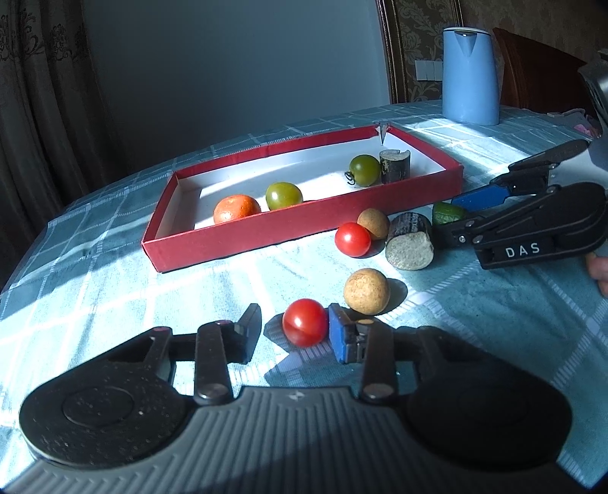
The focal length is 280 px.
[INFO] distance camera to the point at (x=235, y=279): 217mm
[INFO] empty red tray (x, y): no empty red tray visible
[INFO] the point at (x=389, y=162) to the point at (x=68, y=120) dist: 1171mm
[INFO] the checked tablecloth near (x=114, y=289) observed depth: 225mm
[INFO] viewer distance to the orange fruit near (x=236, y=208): 241mm
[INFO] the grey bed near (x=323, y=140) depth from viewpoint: no grey bed in view
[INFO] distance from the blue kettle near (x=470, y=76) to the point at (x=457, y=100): 69mm
